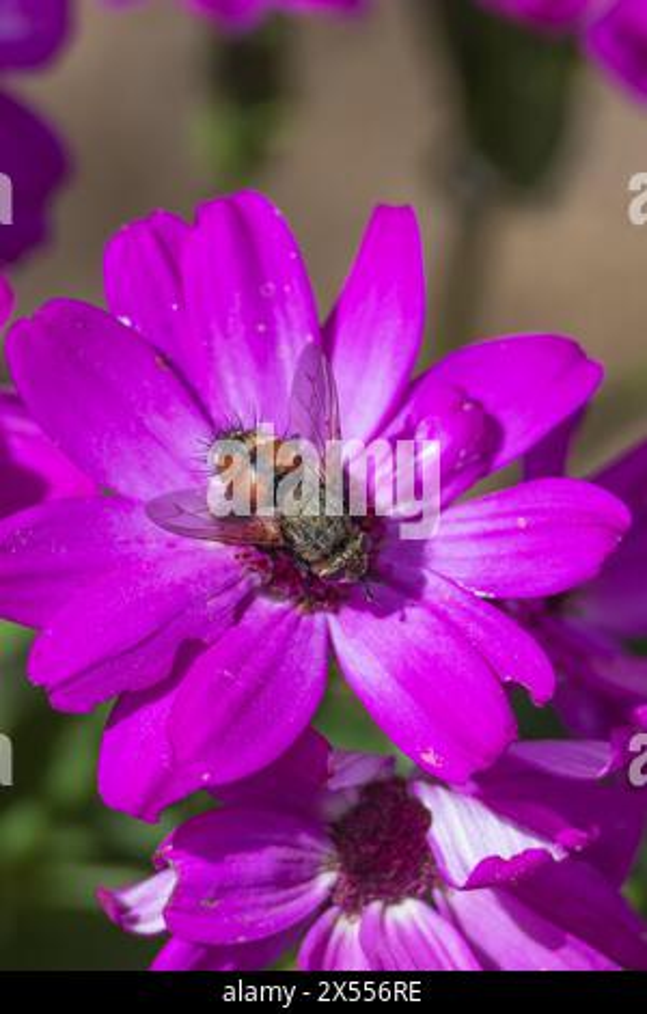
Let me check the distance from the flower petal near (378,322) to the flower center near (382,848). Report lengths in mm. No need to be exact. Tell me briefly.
I'd say 34mm.
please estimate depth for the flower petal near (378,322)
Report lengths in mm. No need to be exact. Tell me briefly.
The camera is 192mm from the flower petal near (378,322).
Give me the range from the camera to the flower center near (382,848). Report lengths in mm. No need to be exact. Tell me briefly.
195mm from the camera.
